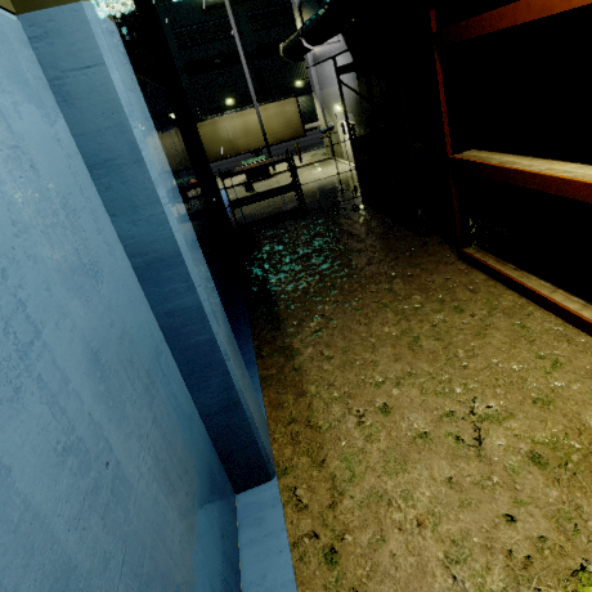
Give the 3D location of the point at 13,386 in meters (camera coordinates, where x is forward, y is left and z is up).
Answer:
(1.80, 1.14, -0.36)

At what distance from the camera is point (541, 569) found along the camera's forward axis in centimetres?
362

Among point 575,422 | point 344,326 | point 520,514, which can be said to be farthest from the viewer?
point 344,326

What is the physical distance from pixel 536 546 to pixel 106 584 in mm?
3552

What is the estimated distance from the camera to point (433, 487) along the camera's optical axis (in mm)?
4522

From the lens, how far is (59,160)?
2893 mm

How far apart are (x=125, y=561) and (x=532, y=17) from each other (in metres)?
6.47

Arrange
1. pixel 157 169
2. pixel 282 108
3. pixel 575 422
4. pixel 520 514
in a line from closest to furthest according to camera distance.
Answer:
1. pixel 157 169
2. pixel 520 514
3. pixel 575 422
4. pixel 282 108

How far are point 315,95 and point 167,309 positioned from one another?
21474 mm

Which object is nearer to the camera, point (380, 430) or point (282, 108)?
point (380, 430)

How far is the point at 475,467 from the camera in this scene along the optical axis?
456cm

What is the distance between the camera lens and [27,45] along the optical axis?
9.54ft

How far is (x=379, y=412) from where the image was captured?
5.63 m

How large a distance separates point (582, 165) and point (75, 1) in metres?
6.10

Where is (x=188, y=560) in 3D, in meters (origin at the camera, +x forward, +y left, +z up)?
(3.12, 0.73, -1.81)

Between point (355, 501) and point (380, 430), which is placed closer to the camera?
point (355, 501)

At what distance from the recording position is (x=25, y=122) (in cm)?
254

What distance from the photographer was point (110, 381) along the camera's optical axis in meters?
2.69

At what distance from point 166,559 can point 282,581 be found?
1.85m

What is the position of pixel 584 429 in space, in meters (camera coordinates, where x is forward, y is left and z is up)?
(4.55, -3.20, -1.45)

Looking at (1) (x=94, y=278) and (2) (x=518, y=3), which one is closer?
(1) (x=94, y=278)

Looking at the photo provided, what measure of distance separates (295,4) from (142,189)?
2175cm

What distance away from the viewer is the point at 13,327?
74.7 inches
